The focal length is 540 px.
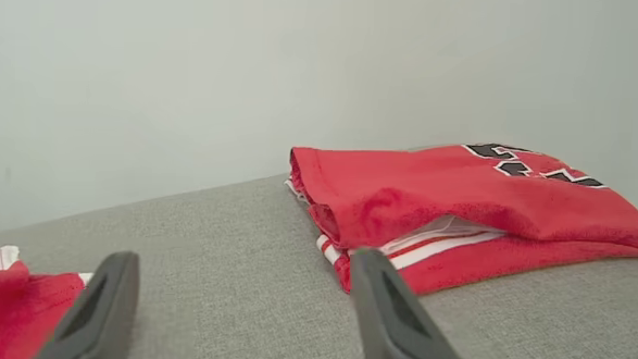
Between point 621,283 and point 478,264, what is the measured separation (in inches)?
3.13

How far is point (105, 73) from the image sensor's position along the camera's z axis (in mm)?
572

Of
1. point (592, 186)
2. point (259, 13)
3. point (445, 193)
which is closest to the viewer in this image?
point (445, 193)

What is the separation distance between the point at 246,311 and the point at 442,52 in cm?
48.3

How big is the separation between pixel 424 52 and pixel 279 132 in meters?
0.198

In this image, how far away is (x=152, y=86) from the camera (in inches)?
23.28

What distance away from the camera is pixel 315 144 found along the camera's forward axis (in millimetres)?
672

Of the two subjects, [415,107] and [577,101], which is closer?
[415,107]

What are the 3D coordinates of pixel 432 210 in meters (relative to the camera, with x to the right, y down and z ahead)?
(0.063, 0.018, 0.310)

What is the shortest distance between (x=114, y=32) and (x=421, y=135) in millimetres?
393

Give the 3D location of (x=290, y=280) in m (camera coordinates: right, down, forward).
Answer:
(-0.017, 0.061, 0.320)

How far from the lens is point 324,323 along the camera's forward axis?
0.283 meters

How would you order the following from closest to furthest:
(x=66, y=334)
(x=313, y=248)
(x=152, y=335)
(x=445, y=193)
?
(x=66, y=334) < (x=152, y=335) < (x=445, y=193) < (x=313, y=248)

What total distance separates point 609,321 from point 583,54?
1.785 feet

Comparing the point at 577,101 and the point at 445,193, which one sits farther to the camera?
the point at 577,101

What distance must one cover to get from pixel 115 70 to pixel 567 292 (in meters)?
0.485

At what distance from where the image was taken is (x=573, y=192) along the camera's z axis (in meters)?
0.371

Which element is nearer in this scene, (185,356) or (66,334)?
(66,334)

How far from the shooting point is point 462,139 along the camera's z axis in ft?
2.395

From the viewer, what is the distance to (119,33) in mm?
561

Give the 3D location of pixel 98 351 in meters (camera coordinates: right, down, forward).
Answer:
(-0.034, 0.027, 0.078)

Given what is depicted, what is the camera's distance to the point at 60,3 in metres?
0.534

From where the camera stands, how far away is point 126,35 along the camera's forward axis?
565mm
